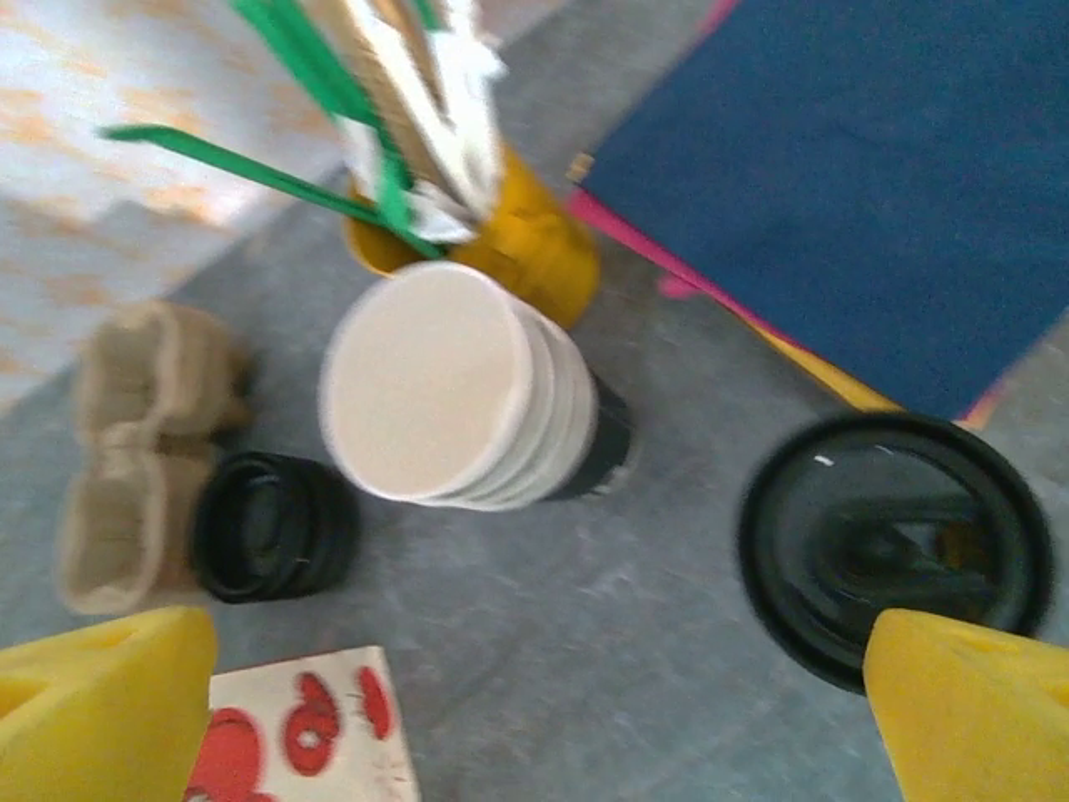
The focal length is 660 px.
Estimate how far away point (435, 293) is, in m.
0.238
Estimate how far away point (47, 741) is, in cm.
6.3
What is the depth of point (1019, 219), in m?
0.243
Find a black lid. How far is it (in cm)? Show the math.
Pixel: (881, 510)
Edge pixels: (748, 589), (1029, 493)
Apparent size = sqrt((1029 - 748)^2 + (589 - 493)^2) = 297 px
Real size ≈ 8.6 cm
Depth = focal length * real size / apparent size = 660 * 8.6 / 297 = 19.1 cm
